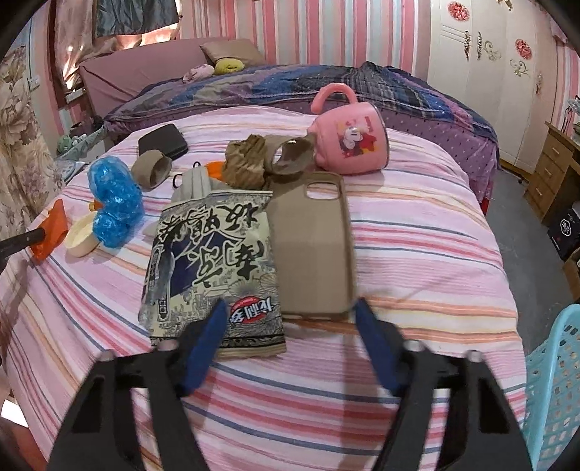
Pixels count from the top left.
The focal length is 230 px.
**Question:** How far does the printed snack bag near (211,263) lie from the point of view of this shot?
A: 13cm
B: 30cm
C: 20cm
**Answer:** A

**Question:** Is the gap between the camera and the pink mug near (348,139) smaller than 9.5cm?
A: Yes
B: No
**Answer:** B

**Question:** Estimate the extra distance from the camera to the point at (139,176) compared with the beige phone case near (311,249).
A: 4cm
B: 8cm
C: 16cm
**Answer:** B

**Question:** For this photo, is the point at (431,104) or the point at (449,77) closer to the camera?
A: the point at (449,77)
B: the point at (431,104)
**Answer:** B

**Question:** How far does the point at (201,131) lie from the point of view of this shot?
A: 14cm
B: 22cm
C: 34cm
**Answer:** C

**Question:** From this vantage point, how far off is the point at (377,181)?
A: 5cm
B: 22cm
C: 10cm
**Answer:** B

